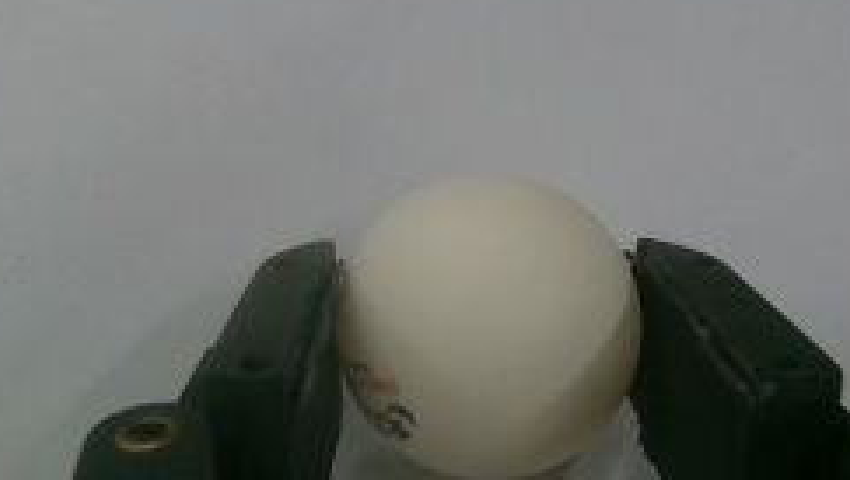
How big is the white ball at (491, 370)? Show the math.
Physical size ≈ 3.3 cm
Edge pixels: (491, 176), (491, 478)
Apparent size = 478 - 176 = 302 px
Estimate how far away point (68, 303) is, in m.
0.122
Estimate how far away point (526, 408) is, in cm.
7.7
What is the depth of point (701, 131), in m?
0.159
